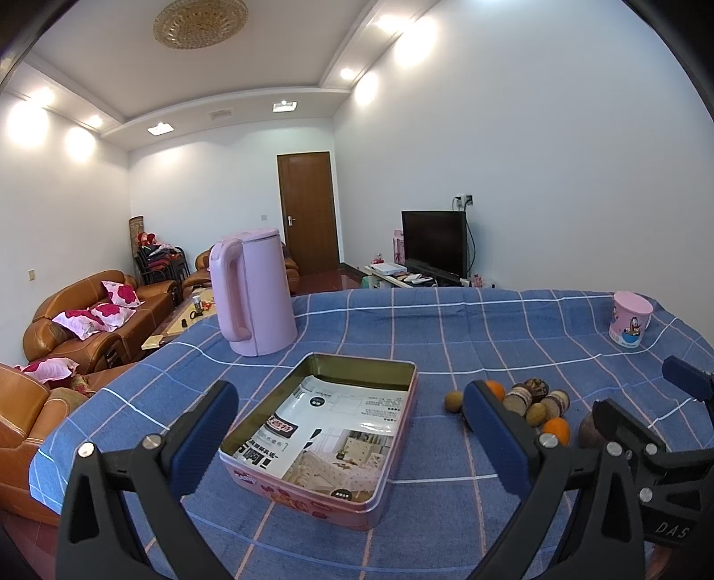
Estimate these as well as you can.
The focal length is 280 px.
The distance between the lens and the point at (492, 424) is 8 centimetres.
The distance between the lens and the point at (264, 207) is 396 centimetres.
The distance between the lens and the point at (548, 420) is 21 centimetres.
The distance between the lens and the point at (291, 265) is 339 centimetres.
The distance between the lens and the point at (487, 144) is 130 centimetres.
